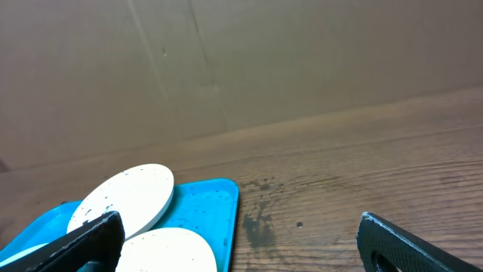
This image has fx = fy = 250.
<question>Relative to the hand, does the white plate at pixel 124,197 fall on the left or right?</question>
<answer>left</answer>
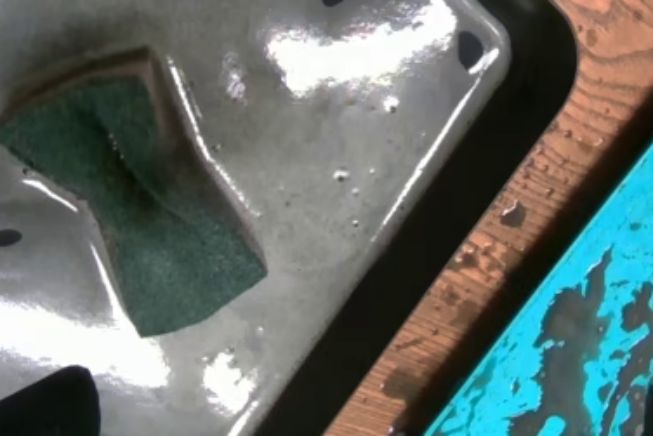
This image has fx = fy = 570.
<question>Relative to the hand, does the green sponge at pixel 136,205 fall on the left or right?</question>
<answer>left</answer>
